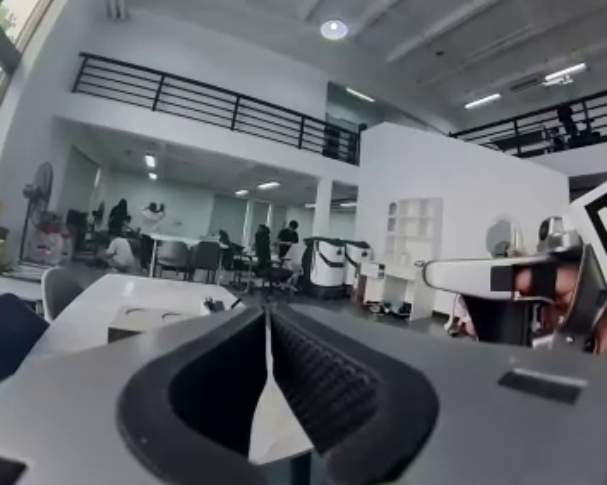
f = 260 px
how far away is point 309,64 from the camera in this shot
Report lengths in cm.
Around 494.0 cm.
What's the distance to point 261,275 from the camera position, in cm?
That's 409.8 cm.
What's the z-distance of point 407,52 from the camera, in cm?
Approximately 519.4 cm.
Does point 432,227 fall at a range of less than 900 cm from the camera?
Yes.
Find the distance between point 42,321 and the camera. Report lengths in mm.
About 499 mm.
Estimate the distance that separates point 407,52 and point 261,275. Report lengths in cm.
They're about 620.6 cm apart.
